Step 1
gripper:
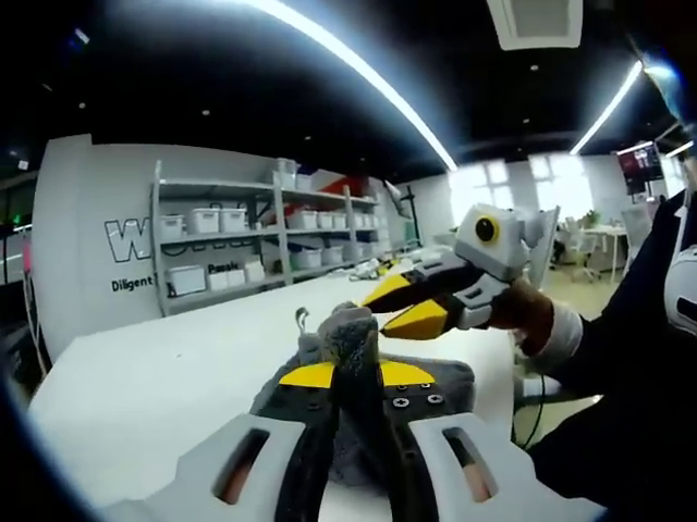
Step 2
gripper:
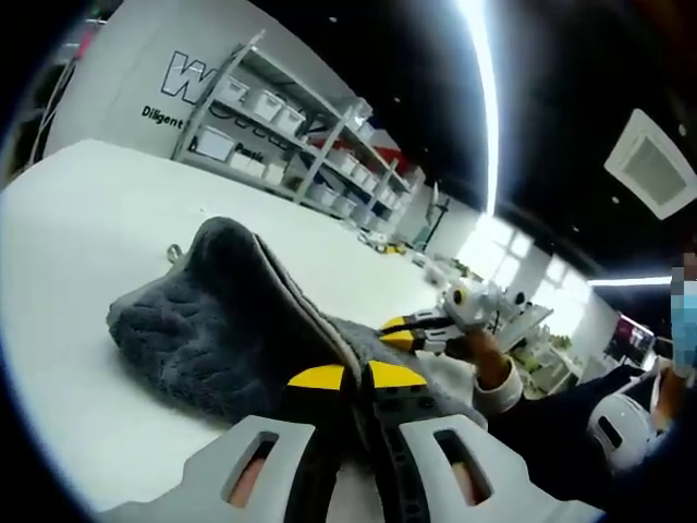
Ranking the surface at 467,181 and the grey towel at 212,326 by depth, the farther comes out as the surface at 467,181.
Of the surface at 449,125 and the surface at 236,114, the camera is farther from the surface at 449,125.
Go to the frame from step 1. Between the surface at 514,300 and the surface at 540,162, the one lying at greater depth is the surface at 540,162.
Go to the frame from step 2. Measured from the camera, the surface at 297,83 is 73.4 inches away.
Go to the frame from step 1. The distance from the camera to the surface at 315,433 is 2.4 inches.
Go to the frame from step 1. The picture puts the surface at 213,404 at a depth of 9.1 inches.
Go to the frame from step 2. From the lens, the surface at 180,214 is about 13.3 inches away.
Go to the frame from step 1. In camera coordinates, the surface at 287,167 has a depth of 115.2 inches.
